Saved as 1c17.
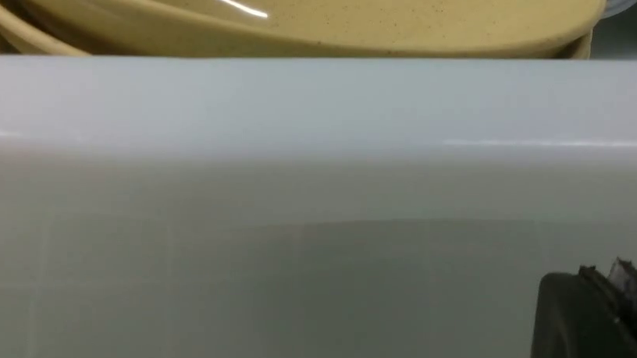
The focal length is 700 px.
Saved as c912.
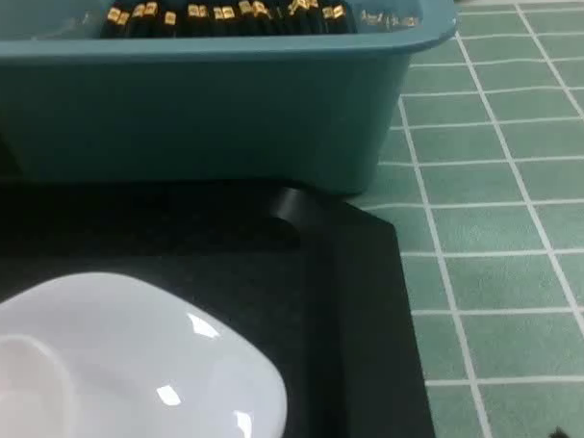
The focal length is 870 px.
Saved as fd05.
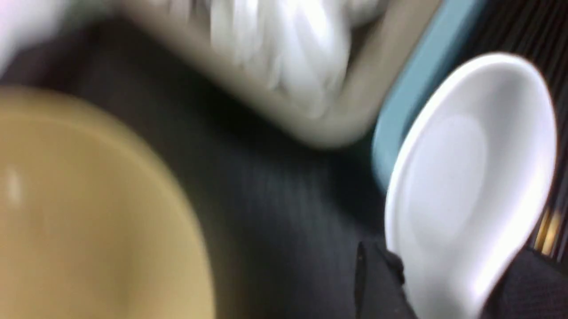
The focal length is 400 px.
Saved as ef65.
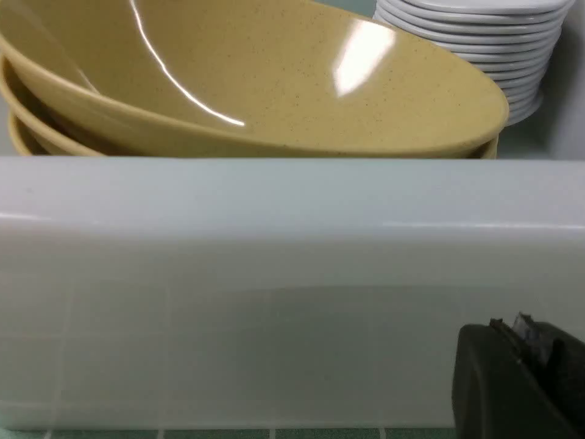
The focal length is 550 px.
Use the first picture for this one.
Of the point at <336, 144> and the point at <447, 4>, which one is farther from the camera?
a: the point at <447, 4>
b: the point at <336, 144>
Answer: a
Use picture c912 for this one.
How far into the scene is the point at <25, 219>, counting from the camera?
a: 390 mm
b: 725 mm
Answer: a
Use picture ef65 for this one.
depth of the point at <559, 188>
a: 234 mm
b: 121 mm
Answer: b
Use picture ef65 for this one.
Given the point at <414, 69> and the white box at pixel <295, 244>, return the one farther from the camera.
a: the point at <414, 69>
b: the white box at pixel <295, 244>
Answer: a
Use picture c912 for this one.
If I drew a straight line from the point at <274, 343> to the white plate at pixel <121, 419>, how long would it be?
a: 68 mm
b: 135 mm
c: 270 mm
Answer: a
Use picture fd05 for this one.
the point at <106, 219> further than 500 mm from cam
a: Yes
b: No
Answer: b
